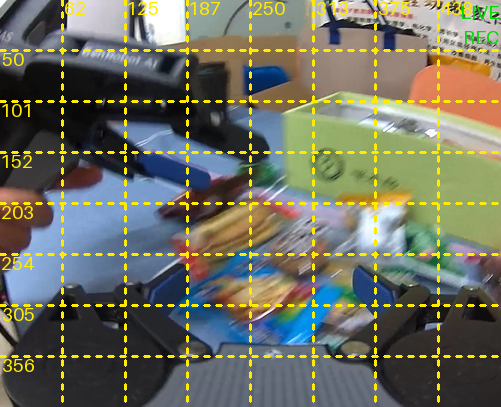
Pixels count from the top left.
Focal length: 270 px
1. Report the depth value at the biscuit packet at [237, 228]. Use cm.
23.3 cm
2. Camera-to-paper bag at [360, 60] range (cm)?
74.3 cm
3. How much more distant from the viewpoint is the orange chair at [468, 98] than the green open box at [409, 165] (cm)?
29.4 cm
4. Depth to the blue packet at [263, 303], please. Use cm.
16.1 cm
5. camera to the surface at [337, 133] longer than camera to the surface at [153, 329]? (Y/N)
Y
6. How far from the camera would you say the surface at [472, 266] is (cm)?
19.0 cm
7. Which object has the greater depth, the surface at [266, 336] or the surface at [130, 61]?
the surface at [266, 336]
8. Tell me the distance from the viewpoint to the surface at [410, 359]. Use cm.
4.6 cm
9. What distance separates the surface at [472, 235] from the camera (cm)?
20.5 cm
